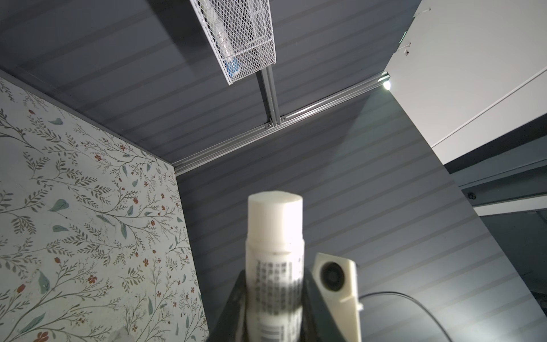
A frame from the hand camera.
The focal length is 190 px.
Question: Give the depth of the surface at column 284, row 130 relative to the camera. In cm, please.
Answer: 79.9 centimeters, roughly.

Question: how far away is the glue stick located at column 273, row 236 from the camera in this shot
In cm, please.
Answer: 7.2 centimeters from the camera.

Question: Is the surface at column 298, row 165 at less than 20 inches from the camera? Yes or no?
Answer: No.

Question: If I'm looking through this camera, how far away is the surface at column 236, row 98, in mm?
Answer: Maybe 613 millimeters.

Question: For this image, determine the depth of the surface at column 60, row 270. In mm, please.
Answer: The surface at column 60, row 270 sits about 303 millimeters away.

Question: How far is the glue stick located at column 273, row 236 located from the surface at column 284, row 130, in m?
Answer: The distance is about 0.751 meters.

